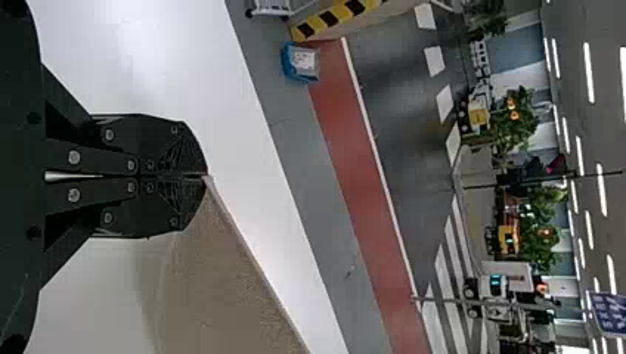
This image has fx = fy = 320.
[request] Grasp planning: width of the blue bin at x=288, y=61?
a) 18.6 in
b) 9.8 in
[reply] b
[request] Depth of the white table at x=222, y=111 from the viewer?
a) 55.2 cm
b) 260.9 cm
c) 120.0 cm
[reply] a
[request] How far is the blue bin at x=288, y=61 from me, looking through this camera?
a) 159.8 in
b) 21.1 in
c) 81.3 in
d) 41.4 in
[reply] c
